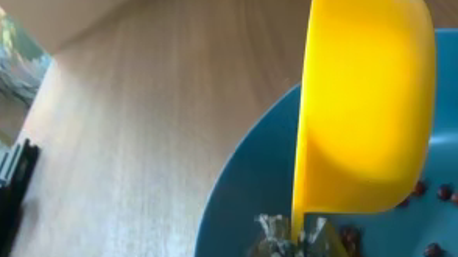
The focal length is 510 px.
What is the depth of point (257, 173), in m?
0.258
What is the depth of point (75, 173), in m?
0.552
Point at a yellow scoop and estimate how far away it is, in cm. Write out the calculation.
Pixel: (366, 98)
Edge pixels: (300, 102), (432, 113)
Size in pixels = sqrt((432 - 300)^2 + (113 - 102)^2) = 132 px
True size ≈ 2.8 cm
Distance from the camera = focal length * true size / size in pixels = 510 * 2.8 / 132 = 10.8 cm
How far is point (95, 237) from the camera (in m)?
0.445
